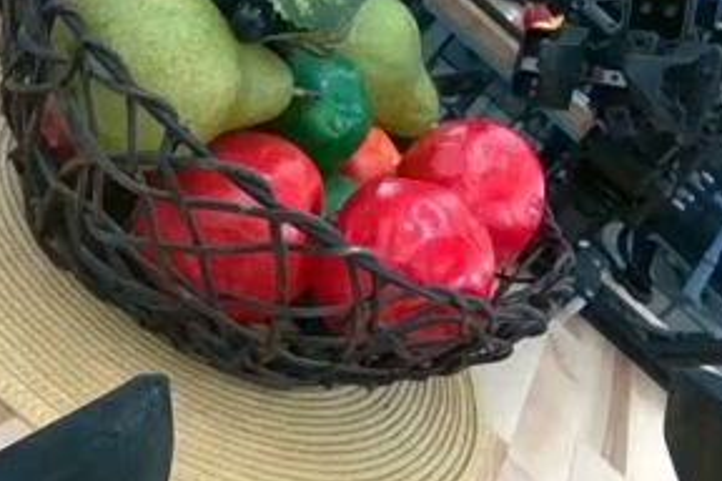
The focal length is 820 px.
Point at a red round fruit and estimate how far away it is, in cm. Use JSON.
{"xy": [470, 156], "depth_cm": 41.4}
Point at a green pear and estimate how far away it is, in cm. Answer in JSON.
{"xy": [151, 18], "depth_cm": 28.4}
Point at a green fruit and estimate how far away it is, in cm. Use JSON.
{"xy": [379, 46], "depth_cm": 46.0}
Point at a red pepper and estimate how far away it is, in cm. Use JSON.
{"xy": [402, 219], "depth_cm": 33.9}
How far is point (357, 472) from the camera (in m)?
0.37
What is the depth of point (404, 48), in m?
0.48
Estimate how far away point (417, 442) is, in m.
0.42
